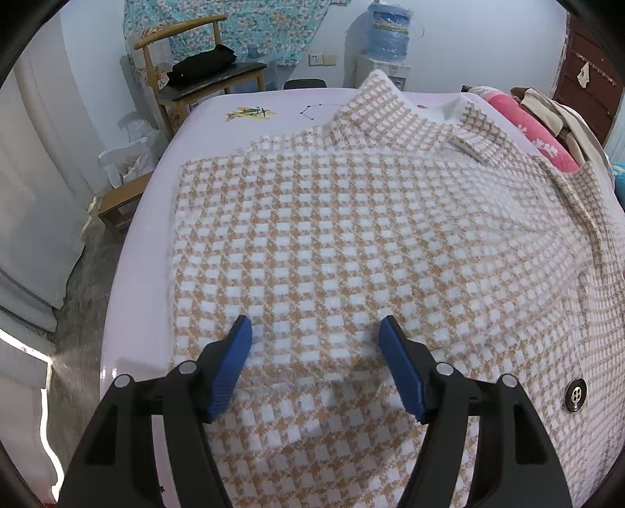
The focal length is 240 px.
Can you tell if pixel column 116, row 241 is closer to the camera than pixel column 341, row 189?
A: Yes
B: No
B

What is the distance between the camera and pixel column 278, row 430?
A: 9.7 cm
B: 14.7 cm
A

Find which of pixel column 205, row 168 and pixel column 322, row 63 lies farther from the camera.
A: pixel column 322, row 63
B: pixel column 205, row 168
A

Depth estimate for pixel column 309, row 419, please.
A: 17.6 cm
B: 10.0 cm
B

